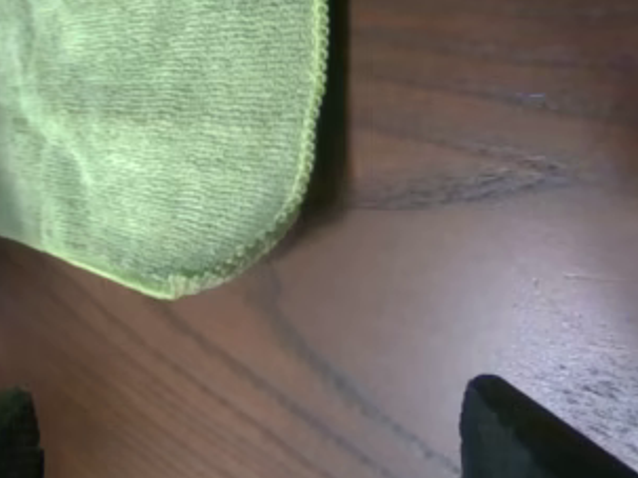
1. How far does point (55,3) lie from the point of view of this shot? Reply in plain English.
The depth is 24.8 centimetres.
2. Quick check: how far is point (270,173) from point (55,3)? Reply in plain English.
About 13.0 centimetres.
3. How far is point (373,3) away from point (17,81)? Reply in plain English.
Approximately 18.6 centimetres.
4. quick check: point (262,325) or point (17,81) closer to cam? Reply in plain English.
It looks like point (262,325) is nearer.
